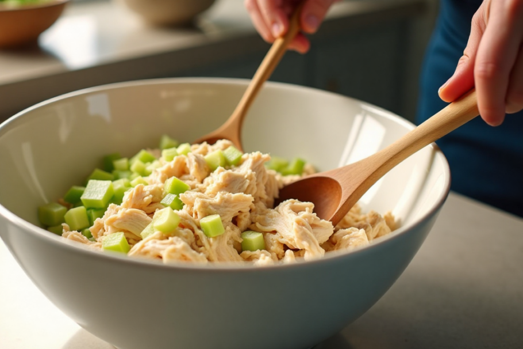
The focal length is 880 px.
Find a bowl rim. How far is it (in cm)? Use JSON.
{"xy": [188, 265], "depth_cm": 41.1}
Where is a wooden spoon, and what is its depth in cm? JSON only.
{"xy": [375, 166], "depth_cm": 53.1}
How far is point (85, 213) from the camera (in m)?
0.57
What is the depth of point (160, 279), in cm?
41.3
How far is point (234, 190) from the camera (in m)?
0.54
